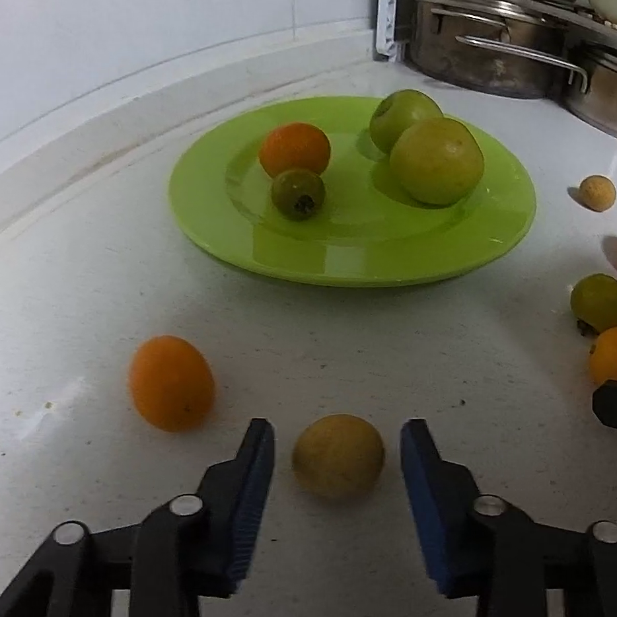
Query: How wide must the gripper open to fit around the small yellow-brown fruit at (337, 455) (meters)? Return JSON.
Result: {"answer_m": 0.029}
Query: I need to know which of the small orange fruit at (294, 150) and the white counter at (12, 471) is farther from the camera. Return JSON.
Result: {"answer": "small orange fruit"}
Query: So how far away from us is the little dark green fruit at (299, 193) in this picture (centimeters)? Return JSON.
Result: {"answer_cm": 19.8}
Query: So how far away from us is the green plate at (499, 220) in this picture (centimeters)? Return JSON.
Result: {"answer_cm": 20.0}
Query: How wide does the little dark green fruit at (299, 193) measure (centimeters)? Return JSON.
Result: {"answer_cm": 2.8}
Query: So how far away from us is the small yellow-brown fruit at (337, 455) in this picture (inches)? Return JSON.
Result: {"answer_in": 4.6}
